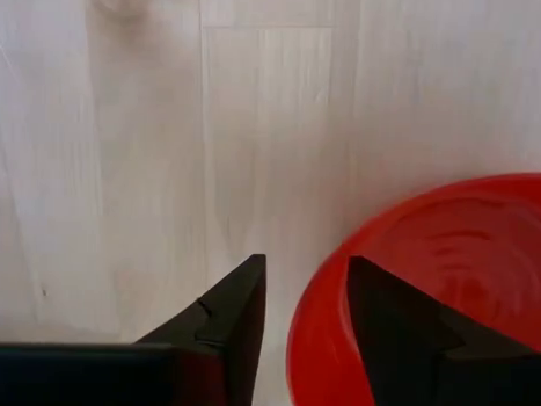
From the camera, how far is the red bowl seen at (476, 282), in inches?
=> 5.6
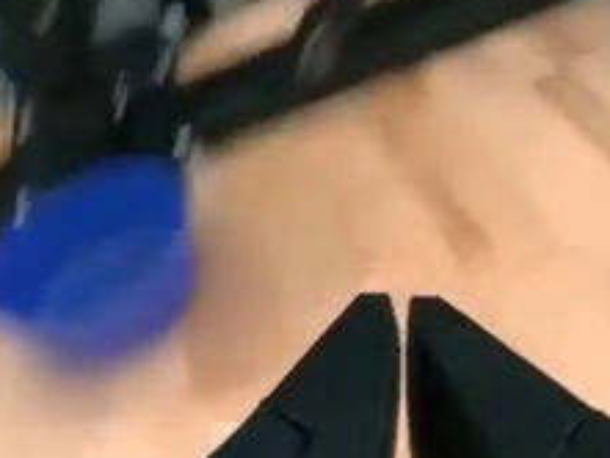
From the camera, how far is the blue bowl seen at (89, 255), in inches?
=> 20.7
